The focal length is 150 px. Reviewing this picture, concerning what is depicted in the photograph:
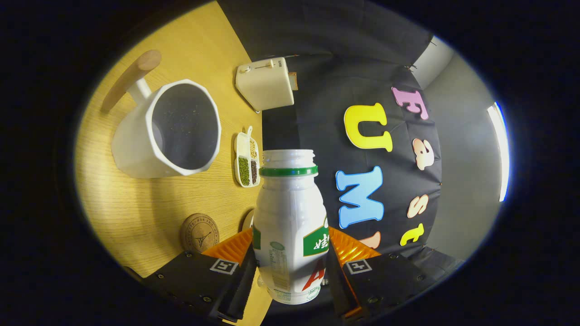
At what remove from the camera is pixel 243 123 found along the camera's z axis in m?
0.414

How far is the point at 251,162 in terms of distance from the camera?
40.7 centimetres

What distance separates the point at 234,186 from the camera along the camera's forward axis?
33.1 cm

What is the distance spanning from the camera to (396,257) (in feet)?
0.200

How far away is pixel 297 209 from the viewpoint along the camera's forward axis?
0.086m

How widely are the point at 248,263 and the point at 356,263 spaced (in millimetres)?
70

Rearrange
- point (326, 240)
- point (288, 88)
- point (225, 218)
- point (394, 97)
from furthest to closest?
point (394, 97), point (288, 88), point (225, 218), point (326, 240)

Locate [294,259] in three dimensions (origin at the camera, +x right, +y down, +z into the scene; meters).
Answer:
(0.002, 0.070, 0.083)

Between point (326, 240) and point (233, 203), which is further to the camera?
point (233, 203)

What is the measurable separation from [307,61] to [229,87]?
0.653 metres

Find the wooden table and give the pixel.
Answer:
(149,199)

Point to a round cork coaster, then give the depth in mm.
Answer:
(199, 233), 174 mm

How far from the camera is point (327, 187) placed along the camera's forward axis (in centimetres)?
67.0

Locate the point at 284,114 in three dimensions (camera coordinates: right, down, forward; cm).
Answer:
(-3.6, -30.6, 68.0)

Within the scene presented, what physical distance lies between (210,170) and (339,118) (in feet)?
2.051

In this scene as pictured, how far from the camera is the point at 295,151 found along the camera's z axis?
91mm

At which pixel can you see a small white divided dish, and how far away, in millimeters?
[247,160], 386 millimeters

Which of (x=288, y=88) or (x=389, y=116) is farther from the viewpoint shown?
(x=389, y=116)

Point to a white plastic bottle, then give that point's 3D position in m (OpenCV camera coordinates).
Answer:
(290, 217), at (-0.001, 0.034, 0.085)

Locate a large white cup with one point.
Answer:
(170, 129)

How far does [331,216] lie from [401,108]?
31.68 inches

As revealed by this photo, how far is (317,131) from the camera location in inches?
26.32

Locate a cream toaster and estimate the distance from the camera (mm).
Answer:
[265, 83], 340 mm
